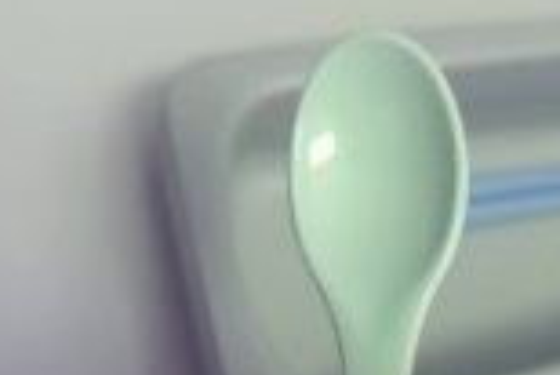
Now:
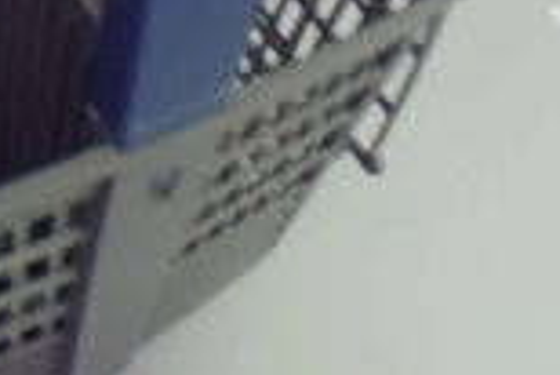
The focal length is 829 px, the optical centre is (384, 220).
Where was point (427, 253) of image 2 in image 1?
out of view
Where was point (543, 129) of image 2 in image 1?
out of view
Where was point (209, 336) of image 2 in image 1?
out of view
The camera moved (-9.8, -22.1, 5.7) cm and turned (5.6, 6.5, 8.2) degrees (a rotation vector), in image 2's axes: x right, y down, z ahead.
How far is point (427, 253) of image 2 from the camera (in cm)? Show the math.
Same point in image 1: out of view, so can't triangulate
Depth by eye ~ 27.3 cm
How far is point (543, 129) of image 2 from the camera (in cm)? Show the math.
Same point in image 1: out of view, so can't triangulate
Depth by eye ~ 32.8 cm
